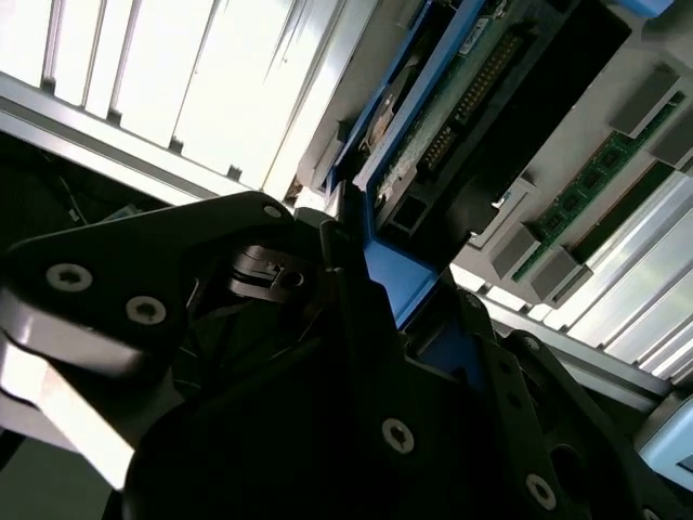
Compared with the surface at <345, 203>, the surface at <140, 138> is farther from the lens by 12.6 cm.
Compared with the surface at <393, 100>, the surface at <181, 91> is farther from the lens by 6.9 cm.
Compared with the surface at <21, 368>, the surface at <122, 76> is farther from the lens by 18.8 cm.
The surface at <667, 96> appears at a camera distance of 22.4 cm.
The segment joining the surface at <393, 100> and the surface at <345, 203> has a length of 6.9 cm.
